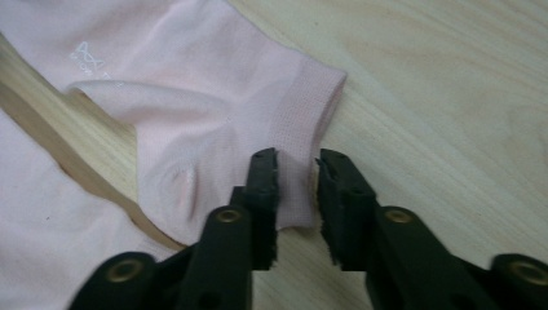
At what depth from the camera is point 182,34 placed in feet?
0.344

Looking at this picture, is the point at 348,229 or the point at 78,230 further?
the point at 78,230

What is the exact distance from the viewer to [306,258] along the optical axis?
0.112m

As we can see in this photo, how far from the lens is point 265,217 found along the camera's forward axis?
0.073 meters

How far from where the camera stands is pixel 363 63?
12.5cm

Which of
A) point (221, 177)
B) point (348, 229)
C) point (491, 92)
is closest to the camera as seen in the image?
point (348, 229)

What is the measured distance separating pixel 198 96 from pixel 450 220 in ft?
0.359

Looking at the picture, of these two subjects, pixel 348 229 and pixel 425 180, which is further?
pixel 425 180

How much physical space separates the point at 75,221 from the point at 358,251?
11.3 centimetres

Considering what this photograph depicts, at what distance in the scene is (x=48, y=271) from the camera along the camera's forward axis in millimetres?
113

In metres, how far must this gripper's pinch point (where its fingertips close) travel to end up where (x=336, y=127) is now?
0.027

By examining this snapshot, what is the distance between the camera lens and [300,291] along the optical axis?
0.361 ft

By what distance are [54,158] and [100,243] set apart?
52 mm

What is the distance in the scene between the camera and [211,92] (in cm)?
10.5

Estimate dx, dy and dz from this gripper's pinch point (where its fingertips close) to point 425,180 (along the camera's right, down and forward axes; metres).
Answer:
(0.053, 0.004, 0.002)

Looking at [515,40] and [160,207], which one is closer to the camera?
[160,207]

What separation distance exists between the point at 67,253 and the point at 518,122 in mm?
194

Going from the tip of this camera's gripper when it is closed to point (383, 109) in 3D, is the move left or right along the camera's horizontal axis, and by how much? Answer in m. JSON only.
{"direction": "right", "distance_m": 0.038}

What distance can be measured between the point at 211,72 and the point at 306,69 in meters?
0.036

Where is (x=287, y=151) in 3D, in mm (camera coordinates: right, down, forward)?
(5, -1, 95)

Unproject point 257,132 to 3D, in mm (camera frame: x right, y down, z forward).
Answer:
(-5, -8, 97)

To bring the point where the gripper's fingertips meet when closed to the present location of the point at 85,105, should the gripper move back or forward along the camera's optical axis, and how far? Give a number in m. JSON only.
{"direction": "forward", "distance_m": 0.018}

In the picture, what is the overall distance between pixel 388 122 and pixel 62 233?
145mm

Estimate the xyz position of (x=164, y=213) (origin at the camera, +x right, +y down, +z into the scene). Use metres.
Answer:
(-0.037, 0.020, 0.096)

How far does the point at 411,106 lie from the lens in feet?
0.395

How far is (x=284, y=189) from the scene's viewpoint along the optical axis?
0.095 metres

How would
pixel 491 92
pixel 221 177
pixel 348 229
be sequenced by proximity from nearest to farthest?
1. pixel 348 229
2. pixel 221 177
3. pixel 491 92
